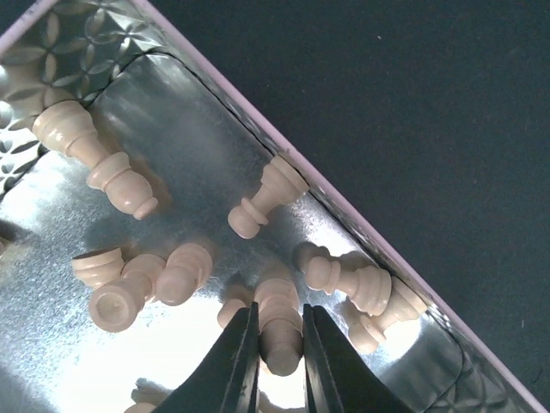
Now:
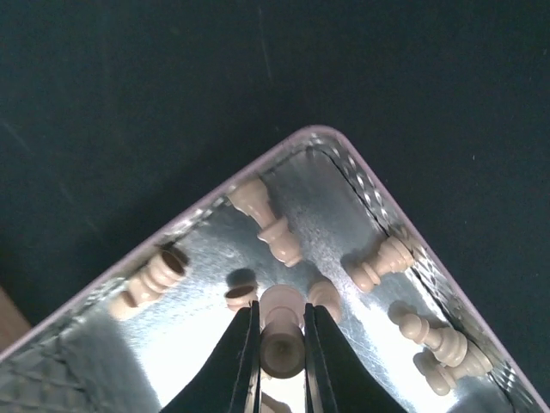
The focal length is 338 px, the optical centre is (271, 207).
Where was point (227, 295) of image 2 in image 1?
[72, 273]
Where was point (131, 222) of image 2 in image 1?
out of view
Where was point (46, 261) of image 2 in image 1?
out of view
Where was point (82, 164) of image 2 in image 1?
out of view
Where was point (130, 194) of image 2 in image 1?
out of view
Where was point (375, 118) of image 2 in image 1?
out of view
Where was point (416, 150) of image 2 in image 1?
[301, 37]
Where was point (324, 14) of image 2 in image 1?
out of view
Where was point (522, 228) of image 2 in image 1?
[451, 124]
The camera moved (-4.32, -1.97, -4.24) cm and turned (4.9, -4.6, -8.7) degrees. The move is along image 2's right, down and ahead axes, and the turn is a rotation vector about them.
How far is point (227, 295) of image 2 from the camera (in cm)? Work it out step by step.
Same point in image 1: (72, 273)
Lens distortion: small
Without the rotation = (72, 273) rotated by (-4.9, 4.6, 8.7) degrees = (95, 272)
Parallax in x = 95 - 227 = -132 px
Pixels from centre = 95 - 271 = -176 px
Depth = (focal length * move right - pixels from centre * move ahead) / parallax = (338 * (-4.32) - (-176) * (-4.24)) / (-132) = (-1460.16 - 746.24) / (-132) = -2206.4 / (-132) = 16.7 cm
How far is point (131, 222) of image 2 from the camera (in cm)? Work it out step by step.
Same point in image 1: out of view, so can't triangulate
Estimated depth ~ 17.4 cm
